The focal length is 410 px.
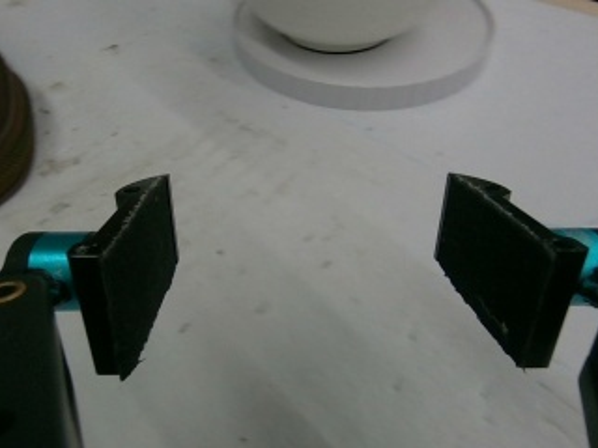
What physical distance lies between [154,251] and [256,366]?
2.62 inches

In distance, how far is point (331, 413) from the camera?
0.132 metres

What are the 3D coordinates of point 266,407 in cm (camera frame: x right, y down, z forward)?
(-1.1, 6.0, 13.2)

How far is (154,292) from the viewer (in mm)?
92

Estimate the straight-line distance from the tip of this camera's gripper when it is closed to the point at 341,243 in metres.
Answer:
0.062

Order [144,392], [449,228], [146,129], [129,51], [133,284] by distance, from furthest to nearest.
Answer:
[129,51] → [146,129] → [144,392] → [449,228] → [133,284]

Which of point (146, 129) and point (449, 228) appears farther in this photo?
point (146, 129)

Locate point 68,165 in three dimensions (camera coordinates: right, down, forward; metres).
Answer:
(-0.119, -0.030, 0.201)

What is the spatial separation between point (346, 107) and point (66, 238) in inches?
7.01

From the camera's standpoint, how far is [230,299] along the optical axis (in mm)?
156

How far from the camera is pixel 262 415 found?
0.131 m

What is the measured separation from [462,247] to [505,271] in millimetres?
16

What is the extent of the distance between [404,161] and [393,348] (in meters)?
0.096

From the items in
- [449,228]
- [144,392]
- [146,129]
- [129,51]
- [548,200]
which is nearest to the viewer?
[449,228]

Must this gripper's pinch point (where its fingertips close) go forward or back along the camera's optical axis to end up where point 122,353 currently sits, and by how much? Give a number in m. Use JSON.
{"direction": "back", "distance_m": 0.038}

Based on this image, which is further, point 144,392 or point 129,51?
point 129,51

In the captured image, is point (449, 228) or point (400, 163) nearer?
point (449, 228)

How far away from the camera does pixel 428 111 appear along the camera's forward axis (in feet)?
0.745

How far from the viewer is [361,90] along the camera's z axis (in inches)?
8.70

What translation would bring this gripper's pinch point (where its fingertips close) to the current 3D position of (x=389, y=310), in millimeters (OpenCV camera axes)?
(32, 26, 41)

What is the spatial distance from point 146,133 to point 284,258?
0.111 m

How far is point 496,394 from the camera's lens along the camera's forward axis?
0.447 ft

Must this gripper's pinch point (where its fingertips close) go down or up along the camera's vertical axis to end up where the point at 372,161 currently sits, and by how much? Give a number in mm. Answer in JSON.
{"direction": "up", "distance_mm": 37}

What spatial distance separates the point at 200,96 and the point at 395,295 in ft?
0.526

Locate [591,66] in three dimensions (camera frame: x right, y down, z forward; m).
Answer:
(0.175, -0.095, 0.253)

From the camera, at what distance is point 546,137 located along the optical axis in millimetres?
214

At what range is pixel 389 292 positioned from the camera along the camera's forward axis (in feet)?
0.521
